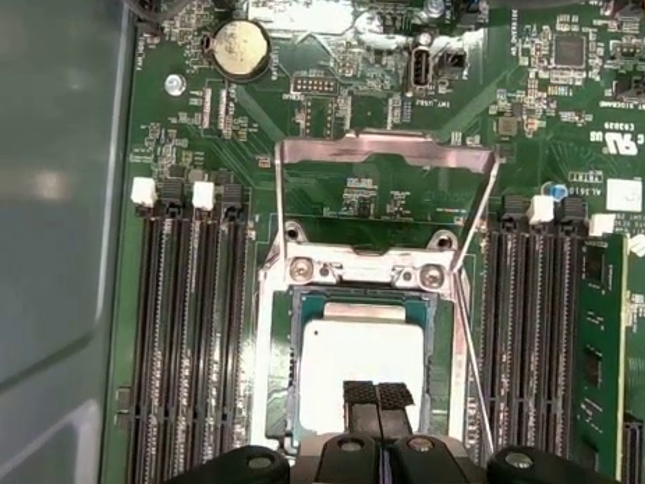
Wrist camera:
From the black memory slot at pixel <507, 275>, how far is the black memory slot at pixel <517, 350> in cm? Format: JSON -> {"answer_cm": 2.7}
